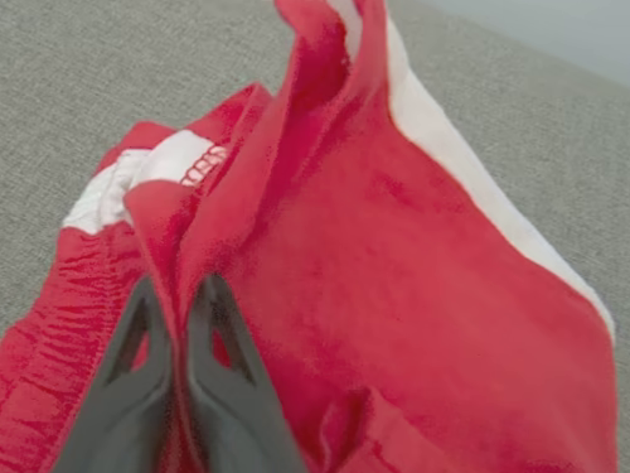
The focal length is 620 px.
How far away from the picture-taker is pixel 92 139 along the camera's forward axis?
20.3 centimetres

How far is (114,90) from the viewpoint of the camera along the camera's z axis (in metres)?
0.217

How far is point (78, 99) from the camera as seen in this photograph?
8.31 inches

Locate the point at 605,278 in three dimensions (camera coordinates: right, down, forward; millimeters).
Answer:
(94, 14, 220)

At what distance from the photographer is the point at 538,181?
0.781 feet

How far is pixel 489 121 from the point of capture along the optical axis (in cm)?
25.1

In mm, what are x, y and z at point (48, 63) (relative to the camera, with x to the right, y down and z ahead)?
(-98, -64, 217)

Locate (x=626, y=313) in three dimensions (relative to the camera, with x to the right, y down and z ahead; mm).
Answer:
(98, 25, 214)

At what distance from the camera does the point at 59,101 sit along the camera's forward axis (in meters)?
0.209

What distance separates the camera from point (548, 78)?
27.6 centimetres

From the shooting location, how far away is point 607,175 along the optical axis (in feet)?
0.815

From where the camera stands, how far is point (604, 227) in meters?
0.232
